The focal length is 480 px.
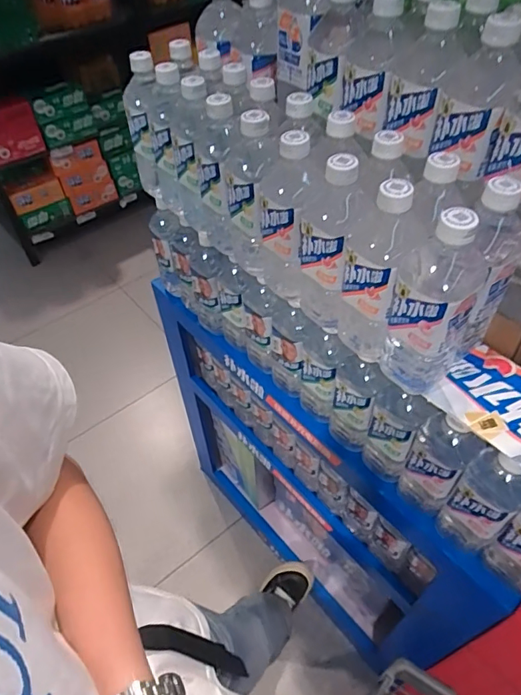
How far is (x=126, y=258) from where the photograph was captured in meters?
2.42

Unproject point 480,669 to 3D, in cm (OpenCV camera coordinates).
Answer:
(32.4, 47.4, 69.0)

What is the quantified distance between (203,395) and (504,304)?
29.77 inches

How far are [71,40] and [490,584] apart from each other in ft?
7.92

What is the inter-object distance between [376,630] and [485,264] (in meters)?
1.02

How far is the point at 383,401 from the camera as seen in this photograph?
1.930 feet

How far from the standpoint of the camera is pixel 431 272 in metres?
0.44

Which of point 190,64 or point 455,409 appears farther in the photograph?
point 190,64

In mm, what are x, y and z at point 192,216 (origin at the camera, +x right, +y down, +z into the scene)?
(-104, -202, 748)

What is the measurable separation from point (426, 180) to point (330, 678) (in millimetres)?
1205

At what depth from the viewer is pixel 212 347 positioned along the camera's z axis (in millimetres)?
941

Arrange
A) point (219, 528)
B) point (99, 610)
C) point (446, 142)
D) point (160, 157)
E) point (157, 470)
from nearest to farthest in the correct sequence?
point (99, 610) < point (446, 142) < point (160, 157) < point (219, 528) < point (157, 470)

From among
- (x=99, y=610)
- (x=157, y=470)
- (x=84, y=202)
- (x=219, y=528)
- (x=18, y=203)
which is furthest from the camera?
(x=84, y=202)

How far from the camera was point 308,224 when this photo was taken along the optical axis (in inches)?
19.70

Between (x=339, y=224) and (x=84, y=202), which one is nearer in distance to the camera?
(x=339, y=224)

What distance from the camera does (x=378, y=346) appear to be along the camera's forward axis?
52.8cm

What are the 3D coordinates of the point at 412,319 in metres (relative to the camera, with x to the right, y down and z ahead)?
(0.141, -0.026, 0.450)

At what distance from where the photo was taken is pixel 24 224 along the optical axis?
88.48 inches

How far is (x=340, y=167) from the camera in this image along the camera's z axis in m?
0.46

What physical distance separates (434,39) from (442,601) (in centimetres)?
75.3

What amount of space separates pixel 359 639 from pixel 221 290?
963 mm

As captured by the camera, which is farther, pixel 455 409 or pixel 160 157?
pixel 160 157

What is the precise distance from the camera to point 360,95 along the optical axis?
1.783 feet
